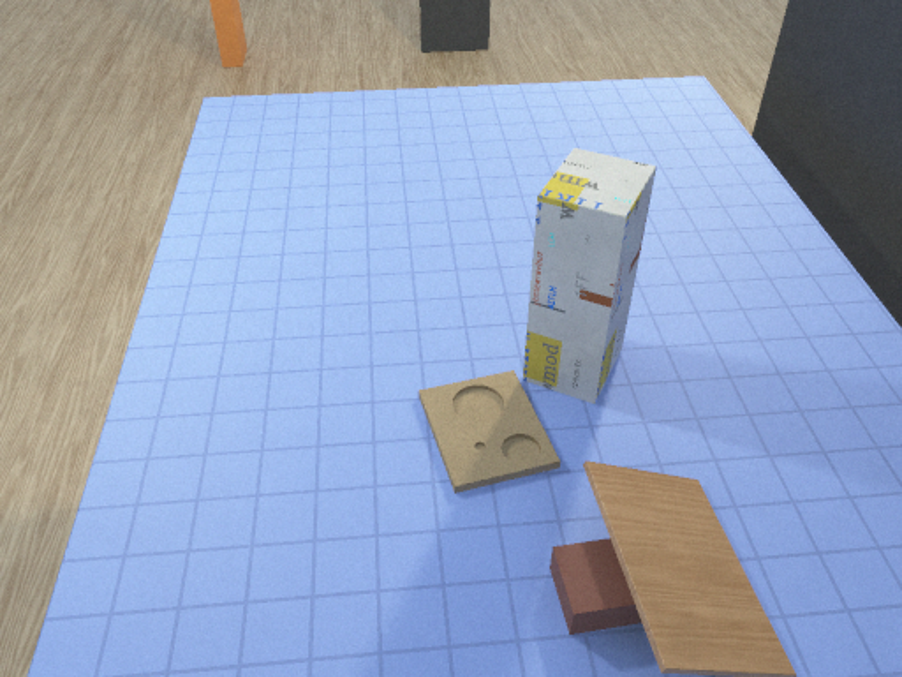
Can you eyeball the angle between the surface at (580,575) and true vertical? 90 degrees
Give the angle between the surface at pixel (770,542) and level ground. 0 degrees
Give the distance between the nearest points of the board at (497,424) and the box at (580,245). 6 millimetres
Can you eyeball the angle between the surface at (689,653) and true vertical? 66 degrees
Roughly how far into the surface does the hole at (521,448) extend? 5 millimetres
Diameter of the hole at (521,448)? 31 millimetres
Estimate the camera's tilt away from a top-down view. 48 degrees
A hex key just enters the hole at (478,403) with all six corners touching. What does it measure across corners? 43 millimetres
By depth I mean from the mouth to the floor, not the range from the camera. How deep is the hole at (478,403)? 4 millimetres
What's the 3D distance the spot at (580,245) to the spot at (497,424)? 163 millimetres
